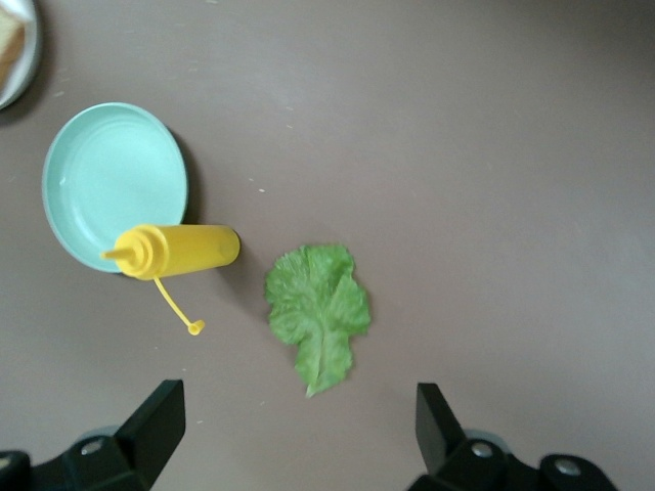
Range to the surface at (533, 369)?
15.5 inches
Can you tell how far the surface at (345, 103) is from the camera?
16.6 inches
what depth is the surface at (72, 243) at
19.2 inches
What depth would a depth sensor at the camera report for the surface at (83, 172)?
19.4 inches
